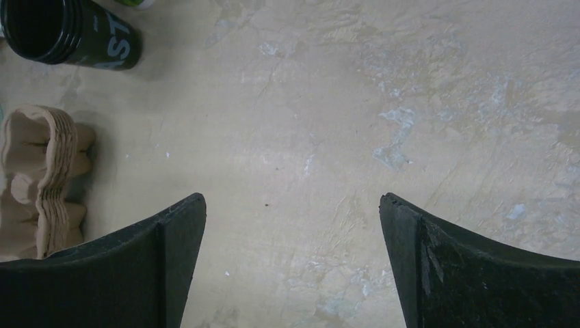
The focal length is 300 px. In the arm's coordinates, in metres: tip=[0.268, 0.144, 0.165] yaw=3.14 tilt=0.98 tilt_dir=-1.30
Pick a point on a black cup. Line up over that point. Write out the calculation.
Black cup: pixel (45, 29)
Spot straight below the gripper: (353, 188)
Gap right in the picture ≈ -0.325 m
Gap up in the picture ≈ 0.179 m
Picture right, in the arm's axes = (cos(yaw), sin(yaw)) = (cos(3.14), sin(3.14)) = (-1.000, 0.002)
Picture up, in the arm's axes = (-sin(yaw), cos(yaw)) = (-0.002, -1.000)
Move = gap right · picture right + gap up · picture up = -0.325 · (-1.000, 0.002) + 0.179 · (-0.002, -1.000) = (0.325, -0.180) m
Target = tip + move = (0.268, 0.144) + (0.325, -0.180) = (0.593, -0.036) m
Distance to move = √(0.325² + (-0.180)²) = 0.372 m
Lined up to begin with (within 0.02 m)? 0.372 ≥ 0.02, so no
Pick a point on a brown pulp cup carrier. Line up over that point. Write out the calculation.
Brown pulp cup carrier: pixel (51, 156)
Spot straight below the gripper: (353, 188)
Gap right in the picture ≈ -0.345 m
Gap up in the picture ≈ 0.036 m
Picture right, in the arm's axes = (cos(yaw), sin(yaw)) = (cos(3.14), sin(3.14)) = (-1.000, 0.002)
Picture up, in the arm's axes = (-sin(yaw), cos(yaw)) = (-0.002, -1.000)
Move = gap right · picture right + gap up · picture up = -0.345 · (-1.000, 0.002) + 0.036 · (-0.002, -1.000) = (0.345, -0.037) m
Target = tip + move = (0.268, 0.144) + (0.345, -0.037) = (0.613, 0.107) m
Distance to move = √(0.345² + (-0.037)²) = 0.347 m
Lined up to begin with (within 0.02 m)? 0.347 ≥ 0.02, so no
